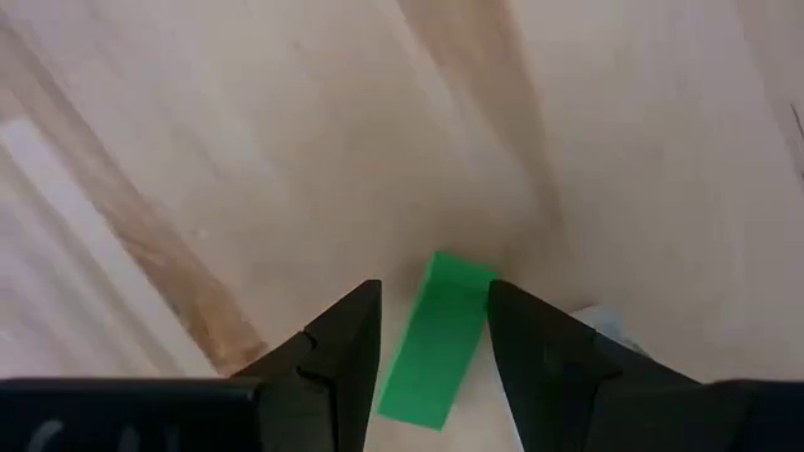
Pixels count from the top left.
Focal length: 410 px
How far away from the viewer does the small green eraser at pixel (434,342) sit, in centimetres?
=> 11.9
How long is the small green eraser at pixel (434,342) please, in centimetres?
=> 5.1
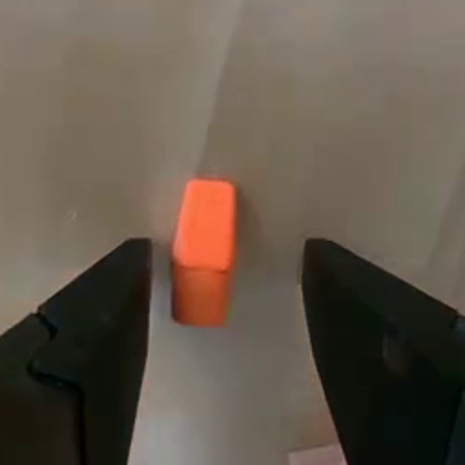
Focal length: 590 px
How far away from the viewer does the small orange block at pixel (203,250) sit, in centimetres?
=> 9.9
How long is the small orange block at pixel (203,250) please, in centimetres?
=> 2.5
